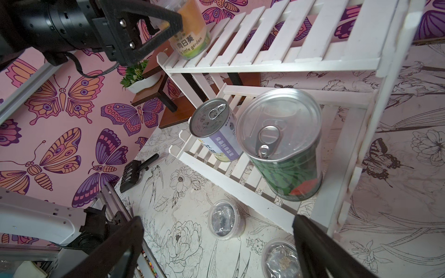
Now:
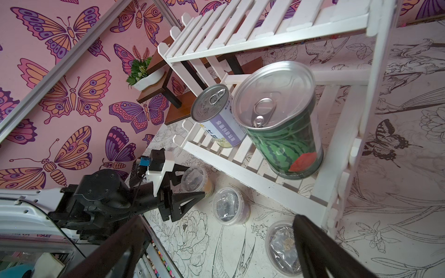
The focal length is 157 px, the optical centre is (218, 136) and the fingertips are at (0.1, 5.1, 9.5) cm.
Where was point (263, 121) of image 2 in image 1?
[269, 152]
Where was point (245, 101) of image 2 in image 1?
[248, 126]
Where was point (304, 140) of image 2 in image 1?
[308, 169]
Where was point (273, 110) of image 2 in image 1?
[279, 140]
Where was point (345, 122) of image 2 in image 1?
[345, 144]
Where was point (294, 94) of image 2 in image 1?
[301, 126]
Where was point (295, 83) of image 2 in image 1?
[302, 113]
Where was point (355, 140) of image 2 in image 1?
[356, 168]
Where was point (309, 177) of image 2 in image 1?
[308, 199]
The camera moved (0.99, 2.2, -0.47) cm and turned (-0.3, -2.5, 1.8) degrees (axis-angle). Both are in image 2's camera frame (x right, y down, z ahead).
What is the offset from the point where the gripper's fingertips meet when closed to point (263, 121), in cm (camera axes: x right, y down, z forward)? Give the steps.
In image 1: (269, 152)
Lens distortion: small, but non-square pixels can throw off triangulation
Estimated depth ~ 13.5 cm
Right of the camera = (x - centre x) * depth / focal length = (263 - 218) * 13.5 / 157 = 3.9 cm
Down from the camera = (y - centre y) * depth / focal length = (121 - 136) * 13.5 / 157 = -1.3 cm
Offset = (right, down, depth) - fingertips = (3.9, -1.3, 13.5) - (0.1, 5.1, 9.5) = (3.8, -6.4, 4.0) cm
Between the fingers? no
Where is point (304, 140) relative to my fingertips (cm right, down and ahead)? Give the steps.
In image 1: (308, 169)
Lens distortion: small
Without the rotation = (308, 169) rotated by (0.3, 2.5, -1.8) degrees = (318, 166)
Shift in y = 166 - 140 = 26 px
Pixels from centre = 166 - 136 = 30 px
Depth = (focal length * move down - pixels from centre * move ahead) / shift = (157 * 2.2 - 30 * (-0.47)) / 26 = (345.4 - (-14.1)) / 26 = 359.5 / 26 = 13.8 cm
Right of the camera = (x - centre x) * depth / focal length = (304 - 218) * 13.8 / 157 = 7.6 cm
Down from the camera = (y - centre y) * depth / focal length = (140 - 136) * 13.8 / 157 = 0.4 cm
Offset = (right, down, depth) - fingertips = (7.6, 0.4, 13.8) - (0.1, 5.1, 9.5) = (7.5, -4.7, 4.3) cm
Between the fingers? no
